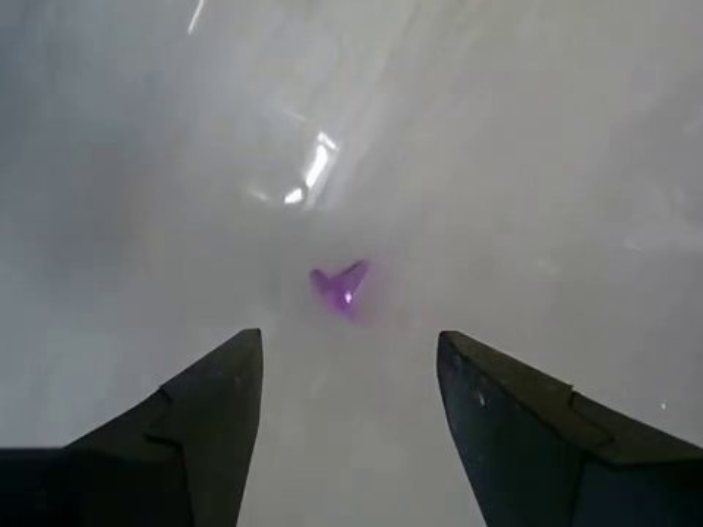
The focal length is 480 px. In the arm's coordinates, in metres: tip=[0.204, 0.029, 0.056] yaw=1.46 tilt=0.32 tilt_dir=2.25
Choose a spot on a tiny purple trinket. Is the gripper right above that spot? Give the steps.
Tiny purple trinket: at (339, 286)
Spot straight below the gripper: (298, 301)
Gap right in the picture: about 0.014 m
Gap up in the picture: about 0.006 m
Picture right, in the arm's axes = (cos(yaw), sin(yaw)) = (cos(1.46), sin(1.46)) = (0.111, 0.994)
Picture up, in the arm's axes = (-sin(yaw), cos(yaw)) = (-0.994, 0.111)
Move = gap right * picture right + gap up * picture up = 0.014 * (0.111, 0.994) + 0.006 * (-0.994, 0.111) = (-0.004, 0.015) m
New position = tip + move = (0.204, 0.029) + (-0.004, 0.015) = (0.200, 0.044) m
Length of the move = sqrt((-0.004)^2 + 0.015^2) = 0.016 m
Lined up (within 0.02 m)? 0.016 < 0.02, so yes
